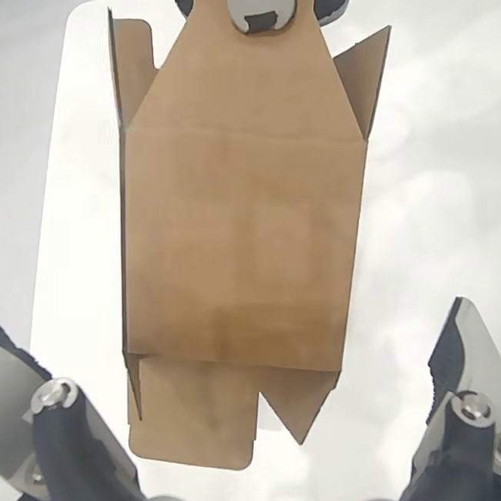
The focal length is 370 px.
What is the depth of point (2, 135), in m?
1.320
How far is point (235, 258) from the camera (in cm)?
12.3
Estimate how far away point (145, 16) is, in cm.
50.2
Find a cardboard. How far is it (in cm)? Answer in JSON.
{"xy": [245, 143], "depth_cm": 11.7}
